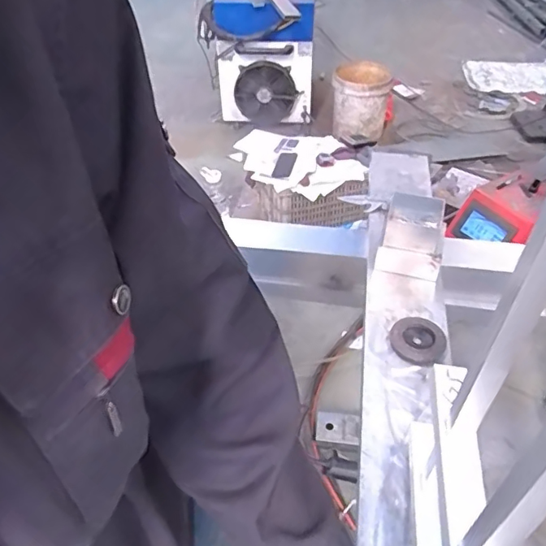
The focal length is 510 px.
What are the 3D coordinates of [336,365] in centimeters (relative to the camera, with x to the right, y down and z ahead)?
(20.3, 29.4, 163.3)

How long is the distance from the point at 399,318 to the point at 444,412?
0.355 metres

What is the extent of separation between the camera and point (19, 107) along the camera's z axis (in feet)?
0.723

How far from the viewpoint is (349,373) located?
5.262ft

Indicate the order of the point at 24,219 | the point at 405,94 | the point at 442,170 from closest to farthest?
the point at 24,219 → the point at 442,170 → the point at 405,94

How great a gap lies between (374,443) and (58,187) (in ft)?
2.170

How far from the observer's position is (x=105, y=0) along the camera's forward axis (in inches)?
10.24

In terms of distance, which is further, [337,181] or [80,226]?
[337,181]

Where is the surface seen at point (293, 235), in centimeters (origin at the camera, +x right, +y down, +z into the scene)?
(4.8, -8.8, 119.0)

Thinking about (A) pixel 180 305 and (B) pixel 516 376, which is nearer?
(A) pixel 180 305

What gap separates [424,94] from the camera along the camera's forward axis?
98.36 inches

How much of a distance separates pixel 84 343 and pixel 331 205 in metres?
1.677

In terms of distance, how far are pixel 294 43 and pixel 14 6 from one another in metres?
2.226

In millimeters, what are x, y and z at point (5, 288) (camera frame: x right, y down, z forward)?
(-112, 6, 215)

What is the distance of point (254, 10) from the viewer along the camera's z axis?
221.3 centimetres

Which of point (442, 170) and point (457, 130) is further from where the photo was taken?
point (457, 130)

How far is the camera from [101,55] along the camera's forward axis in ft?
0.865

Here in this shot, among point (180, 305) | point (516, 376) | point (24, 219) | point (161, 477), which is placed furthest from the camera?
point (516, 376)

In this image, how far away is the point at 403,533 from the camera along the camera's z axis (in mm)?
676

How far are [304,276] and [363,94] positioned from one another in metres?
1.289

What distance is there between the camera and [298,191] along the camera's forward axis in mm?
1839

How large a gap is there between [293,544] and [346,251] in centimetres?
78.3

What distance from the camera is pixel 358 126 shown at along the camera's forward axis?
2284mm
